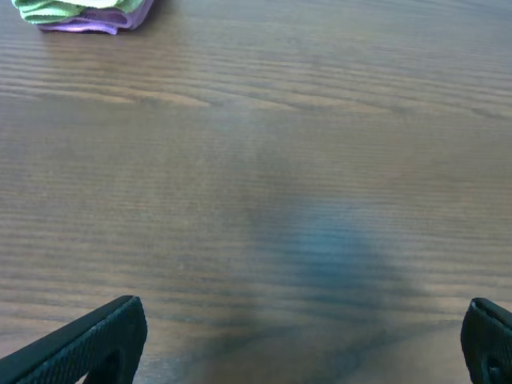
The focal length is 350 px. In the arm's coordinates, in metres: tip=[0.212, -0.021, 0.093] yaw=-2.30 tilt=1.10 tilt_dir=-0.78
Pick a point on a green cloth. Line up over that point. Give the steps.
Green cloth: pixel (34, 15)
Going straight down, the gripper lands at: (278, 378)
Error right in the image ≈ -0.238 m
Error up in the image ≈ 0.283 m
Image right, in the arm's axes = (cos(yaw), sin(yaw)) = (cos(-2.30), sin(-2.30)) = (-0.666, -0.746)
Image up, in the arm's axes = (-sin(yaw), cos(yaw)) = (0.746, -0.666)
Move = error right * image right + error up * image up = -0.238 * (-0.666, -0.746) + 0.283 * (0.746, -0.666) = (0.370, -0.011) m
New position = tip + move = (0.212, -0.021) + (0.370, -0.011) = (0.582, -0.032) m
Length of the move = sqrt(0.370^2 + (-0.011)^2) = 0.370 m
Lined up before the move (within 0.02 m)? 0.370 >= 0.02, so no
